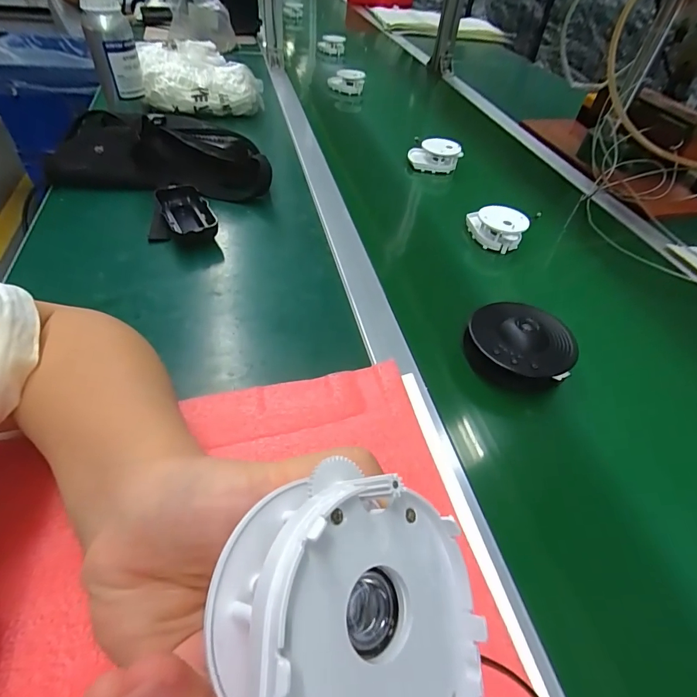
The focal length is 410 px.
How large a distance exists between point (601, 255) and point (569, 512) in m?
0.525

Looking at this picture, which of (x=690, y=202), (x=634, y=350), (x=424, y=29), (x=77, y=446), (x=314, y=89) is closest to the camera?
(x=77, y=446)

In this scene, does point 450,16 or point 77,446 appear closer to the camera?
point 77,446

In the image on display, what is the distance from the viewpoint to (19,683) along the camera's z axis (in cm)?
20.6

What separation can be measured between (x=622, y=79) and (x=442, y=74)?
0.550 m

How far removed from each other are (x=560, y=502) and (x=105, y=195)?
3.269 feet

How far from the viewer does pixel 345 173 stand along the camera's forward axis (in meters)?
1.218

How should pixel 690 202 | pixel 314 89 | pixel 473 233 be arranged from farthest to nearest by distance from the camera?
1. pixel 314 89
2. pixel 690 202
3. pixel 473 233

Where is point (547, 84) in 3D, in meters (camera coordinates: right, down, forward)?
(0.630, -0.833, 1.296)

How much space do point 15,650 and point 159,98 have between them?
0.827 m

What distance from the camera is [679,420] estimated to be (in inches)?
29.38

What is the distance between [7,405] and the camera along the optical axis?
230 mm

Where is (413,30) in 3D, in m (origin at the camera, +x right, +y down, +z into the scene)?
(0.219, -1.073, 1.386)

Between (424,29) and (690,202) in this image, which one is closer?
(690,202)

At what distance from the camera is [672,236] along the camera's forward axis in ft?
1.908

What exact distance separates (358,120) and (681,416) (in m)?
0.919

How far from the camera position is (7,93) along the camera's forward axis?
58.38 inches

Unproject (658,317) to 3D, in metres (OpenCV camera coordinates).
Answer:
(0.558, -0.055, 0.740)

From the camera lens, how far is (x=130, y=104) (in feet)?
2.499

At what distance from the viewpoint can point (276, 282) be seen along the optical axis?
45.9cm

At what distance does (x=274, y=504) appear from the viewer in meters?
0.113

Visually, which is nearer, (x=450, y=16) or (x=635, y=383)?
(x=635, y=383)
